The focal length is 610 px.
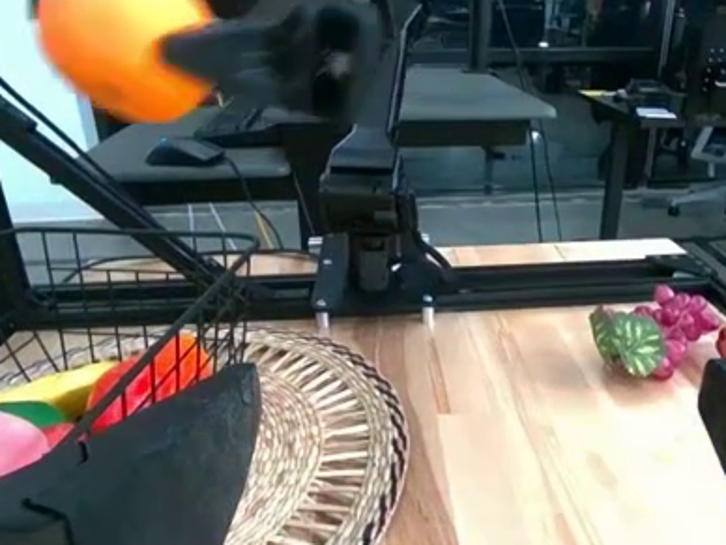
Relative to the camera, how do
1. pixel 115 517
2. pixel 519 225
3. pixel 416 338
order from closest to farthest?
pixel 115 517 → pixel 416 338 → pixel 519 225

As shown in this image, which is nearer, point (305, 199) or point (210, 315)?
point (210, 315)

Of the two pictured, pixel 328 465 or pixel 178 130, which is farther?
pixel 178 130

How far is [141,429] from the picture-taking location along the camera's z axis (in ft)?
0.26

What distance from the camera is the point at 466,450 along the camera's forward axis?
0.43 meters

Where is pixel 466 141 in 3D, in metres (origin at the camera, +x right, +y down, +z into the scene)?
(0.165, -0.206, 0.944)

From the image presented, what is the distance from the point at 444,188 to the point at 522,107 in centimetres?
261.7

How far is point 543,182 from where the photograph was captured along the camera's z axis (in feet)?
11.71

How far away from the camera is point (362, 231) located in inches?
24.31

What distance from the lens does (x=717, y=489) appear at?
0.38 meters

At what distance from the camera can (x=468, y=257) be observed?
0.74m

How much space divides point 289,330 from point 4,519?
532 mm

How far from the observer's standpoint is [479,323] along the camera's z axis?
0.60 meters

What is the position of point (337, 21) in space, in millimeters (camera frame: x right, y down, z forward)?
(-12, -125, 306)

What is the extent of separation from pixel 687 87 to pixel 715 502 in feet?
6.71

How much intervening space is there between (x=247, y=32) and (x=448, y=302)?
40.4cm

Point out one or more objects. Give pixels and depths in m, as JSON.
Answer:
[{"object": "round woven mat", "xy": [313, 435], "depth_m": 0.444}]

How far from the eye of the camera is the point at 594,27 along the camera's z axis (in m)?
3.40
